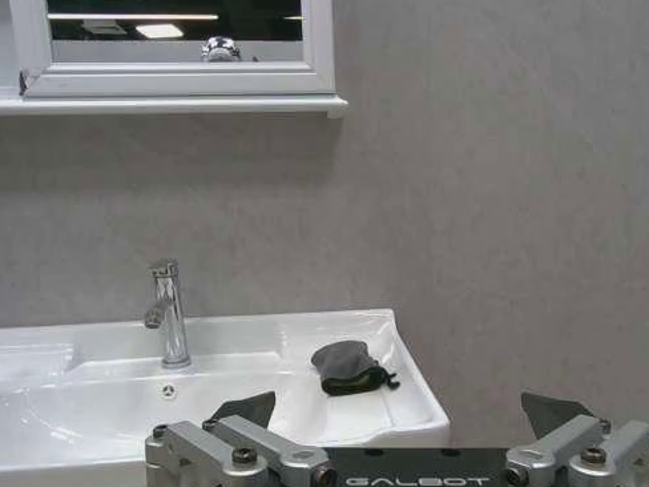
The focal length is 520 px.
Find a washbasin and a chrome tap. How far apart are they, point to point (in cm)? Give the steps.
Washbasin: at (63, 411), depth ~ 85.2 cm
Chrome tap: at (162, 316), depth ~ 82.9 cm
Difference in the image plane ~ 23.8 cm
Depth difference = 85.2 - 82.9 = 2.3 cm
Total distance = sqrt(difference in the image plane**2 + depth difference**2) = sqrt(23.8**2 + 2.3**2) = 23.9 cm
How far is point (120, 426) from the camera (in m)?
0.873
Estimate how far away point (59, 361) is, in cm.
92.1
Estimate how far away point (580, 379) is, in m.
1.111
